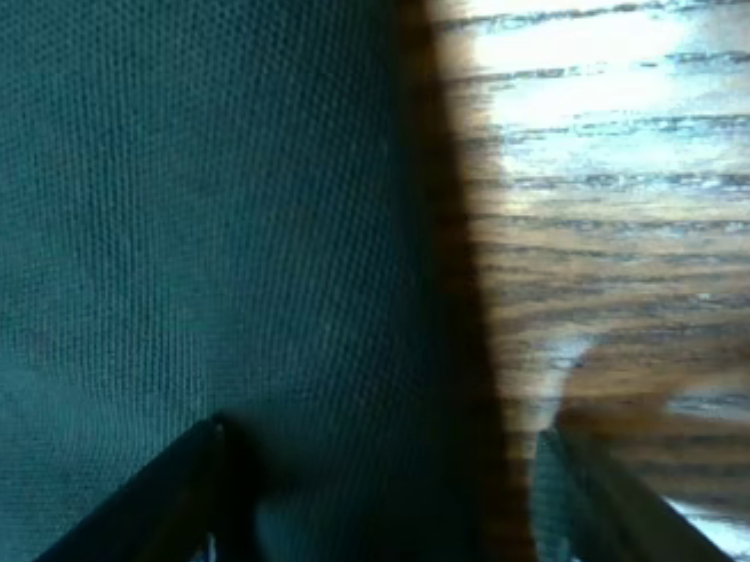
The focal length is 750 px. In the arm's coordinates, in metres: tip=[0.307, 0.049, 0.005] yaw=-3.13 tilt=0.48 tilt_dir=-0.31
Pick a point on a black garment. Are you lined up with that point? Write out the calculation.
Black garment: at (40, 223)
Where the gripper would land: (381, 463)
Error right in the image: about -0.049 m
Error up in the image: about 0.028 m
Image right, in the arm's axes = (cos(yaw), sin(yaw)) = (cos(-3.13), sin(-3.13)) = (-1.000, -0.012)
Image up, in the arm's axes = (-sin(yaw), cos(yaw)) = (0.012, -1.000)
Move = error right * image right + error up * image up = -0.049 * (-1.000, -0.012) + 0.028 * (0.012, -1.000) = (0.049, -0.027) m
Goal = tip + move = (0.307, 0.049) + (0.049, -0.027) = (0.356, 0.022) m
Length of the move = sqrt(0.049^2 + (-0.027)^2) = 0.056 m
Lined up (within 0.02 m)? 0.056 >= 0.02, so no
